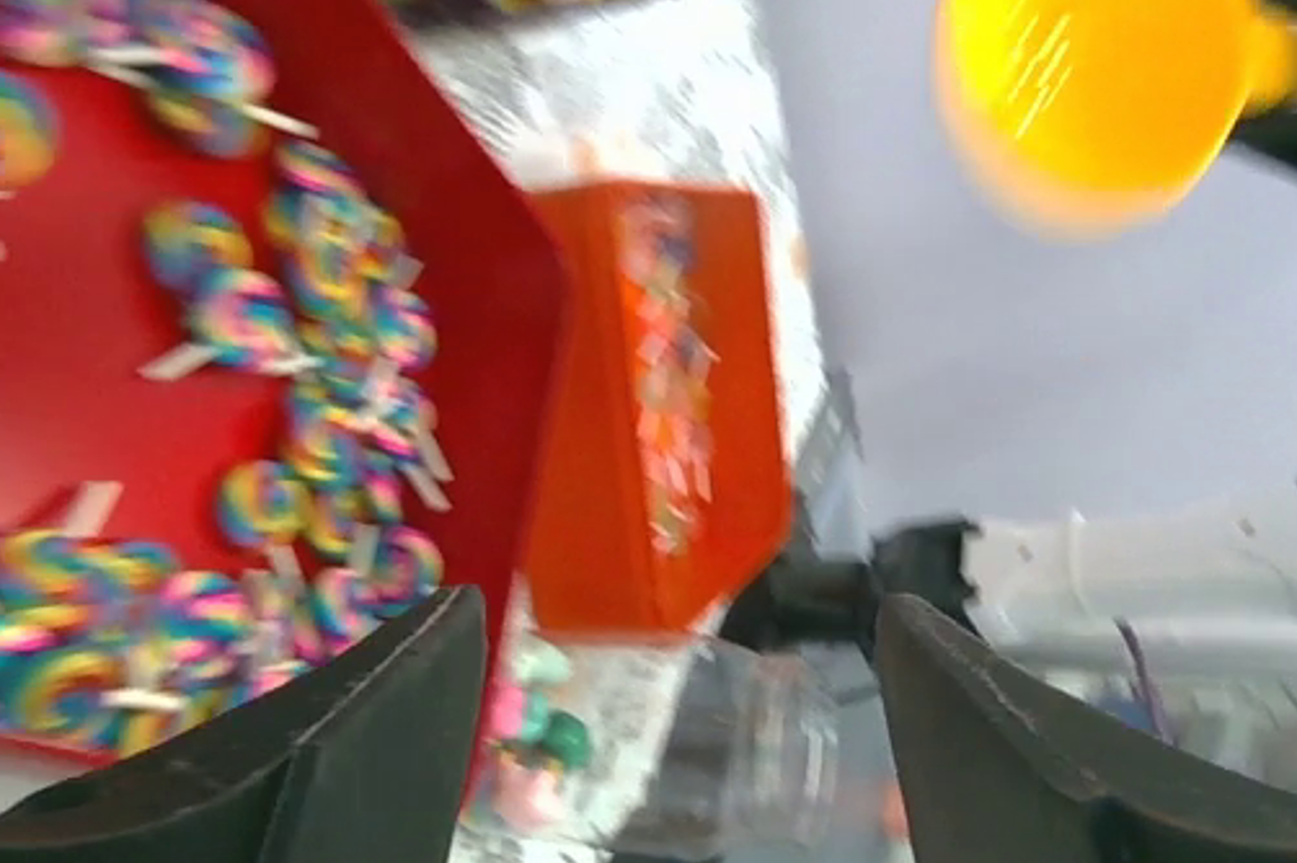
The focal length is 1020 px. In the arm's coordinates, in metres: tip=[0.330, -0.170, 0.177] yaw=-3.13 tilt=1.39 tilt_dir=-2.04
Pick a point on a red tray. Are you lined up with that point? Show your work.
Red tray: at (16, 352)
Where the gripper would land if lowered vertically: (46, 623)
Error right in the image ≈ -0.001 m
Error up in the image ≈ 0.058 m
Image right, in the arm's axes = (cos(yaw), sin(yaw)) = (cos(-3.13), sin(-3.13)) = (-1.000, -0.012)
Image up, in the arm's axes = (-sin(yaw), cos(yaw)) = (0.012, -1.000)
Move = error right × image right + error up × image up = -0.001 × (-1.000, -0.012) + 0.058 × (0.012, -1.000) = (0.002, -0.058) m
Goal = tip + move = (0.330, -0.170) + (0.002, -0.058) = (0.332, -0.228) m
Distance to move = √(0.002² + (-0.058)²) = 0.058 m
Lined up (within 0.02 m)? 0.058 ≥ 0.02, so no
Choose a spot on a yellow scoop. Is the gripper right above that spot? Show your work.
Yellow scoop: at (1107, 40)
Where the gripper would land if lowered vertically: (46, 623)
Error right in the image ≈ 0.077 m
Error up in the image ≈ 0.127 m
Image right, in the arm's axes = (cos(yaw), sin(yaw)) = (cos(-3.13), sin(-3.13)) = (-1.000, -0.012)
Image up, in the arm's axes = (-sin(yaw), cos(yaw)) = (0.012, -1.000)
Move = error right × image right + error up × image up = 0.077 × (-1.000, -0.012) + 0.127 × (0.012, -1.000) = (-0.075, -0.128) m
Goal = tip + move = (0.330, -0.170) + (-0.075, -0.128) = (0.255, -0.298) m
Distance to move = √((-0.075)² + (-0.128)²) = 0.148 m
Lined up (within 0.02 m)? 0.148 ≥ 0.02, so no
